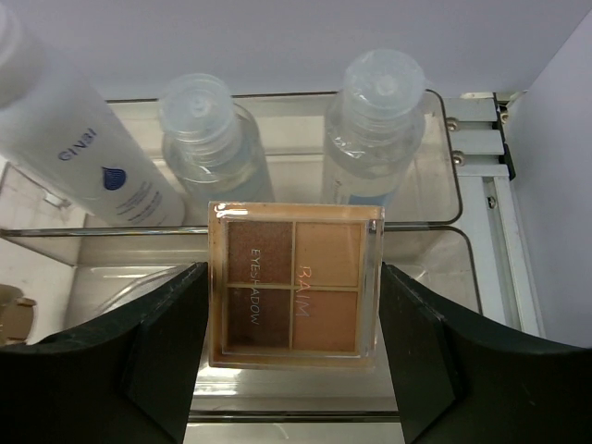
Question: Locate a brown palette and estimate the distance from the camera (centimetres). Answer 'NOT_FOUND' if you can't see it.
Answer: (326, 319), 14.1 centimeters

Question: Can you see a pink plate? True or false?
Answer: false

